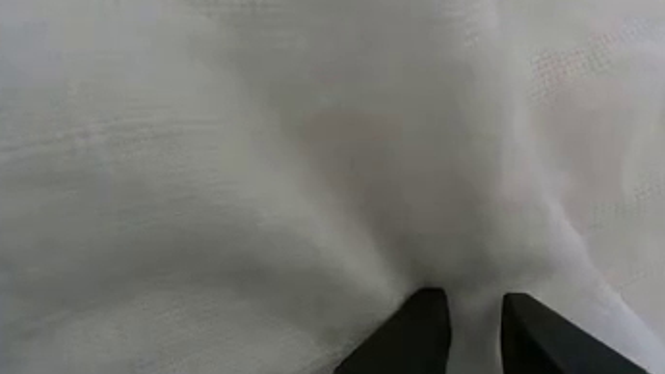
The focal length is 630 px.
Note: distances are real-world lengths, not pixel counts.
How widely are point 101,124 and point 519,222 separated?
0.221 feet

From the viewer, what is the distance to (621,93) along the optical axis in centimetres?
12.5

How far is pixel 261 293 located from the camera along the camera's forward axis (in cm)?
9.7

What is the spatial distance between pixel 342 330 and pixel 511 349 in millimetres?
27

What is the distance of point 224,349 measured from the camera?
0.09 metres

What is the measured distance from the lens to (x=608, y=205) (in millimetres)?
121

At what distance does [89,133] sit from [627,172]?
100 millimetres

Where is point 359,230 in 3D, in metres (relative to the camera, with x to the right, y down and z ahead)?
(0.005, 0.007, 0.105)

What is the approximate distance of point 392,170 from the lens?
10.6cm

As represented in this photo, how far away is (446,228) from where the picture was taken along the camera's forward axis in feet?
0.35

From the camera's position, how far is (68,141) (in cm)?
8.6

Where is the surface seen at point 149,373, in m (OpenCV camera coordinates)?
(-0.025, 0.026, 0.090)

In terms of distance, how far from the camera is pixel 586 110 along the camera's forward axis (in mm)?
122

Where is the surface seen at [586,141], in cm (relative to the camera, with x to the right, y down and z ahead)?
(5.1, -0.9, 12.2)

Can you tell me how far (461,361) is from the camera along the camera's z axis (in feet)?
0.35

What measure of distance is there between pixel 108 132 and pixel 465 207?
5.7cm
